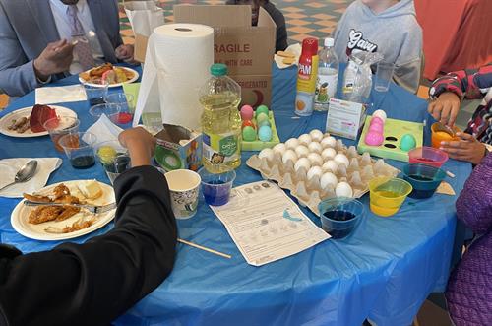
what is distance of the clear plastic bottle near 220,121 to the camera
144.0 centimeters.
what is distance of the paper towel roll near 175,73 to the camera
144.5 centimeters.
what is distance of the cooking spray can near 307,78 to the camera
161.3 centimeters.
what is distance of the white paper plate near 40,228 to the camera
123.7 centimeters.
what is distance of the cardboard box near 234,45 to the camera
160.9 centimeters.
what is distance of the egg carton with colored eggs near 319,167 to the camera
135.1 centimeters.
